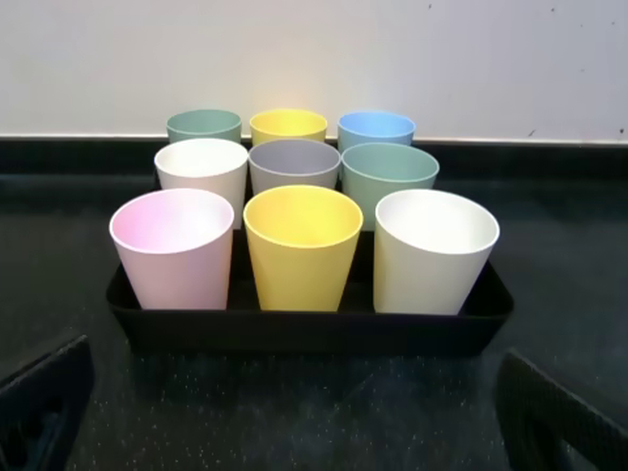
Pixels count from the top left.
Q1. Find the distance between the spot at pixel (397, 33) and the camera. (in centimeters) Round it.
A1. 43 centimeters

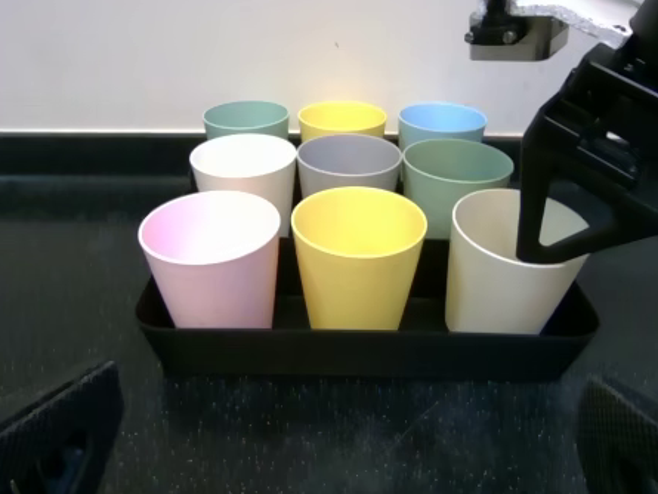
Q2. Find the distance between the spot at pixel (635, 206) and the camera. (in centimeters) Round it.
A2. 18 centimeters

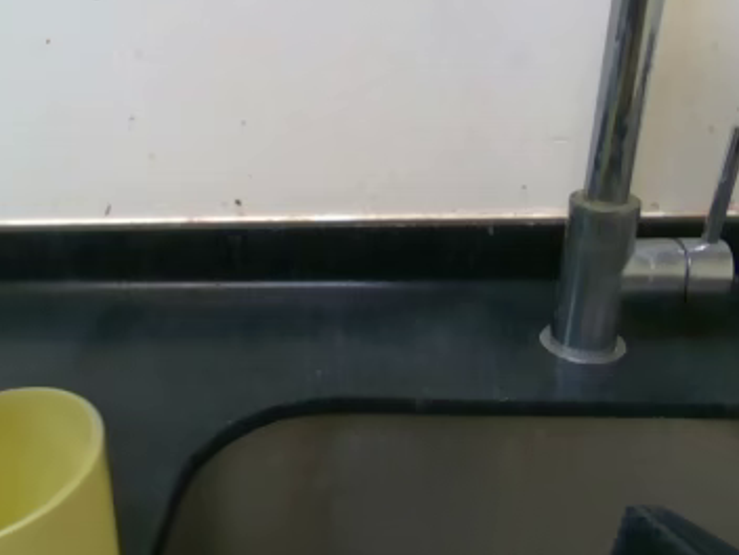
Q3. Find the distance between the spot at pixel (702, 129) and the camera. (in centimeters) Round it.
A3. 49 centimeters

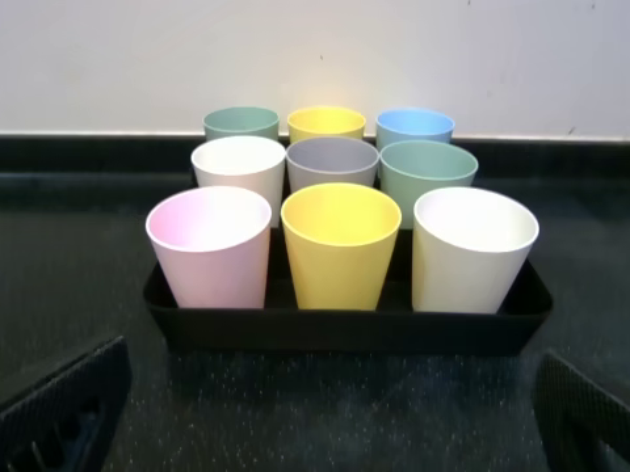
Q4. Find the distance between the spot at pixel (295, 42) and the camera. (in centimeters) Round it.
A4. 43 centimeters

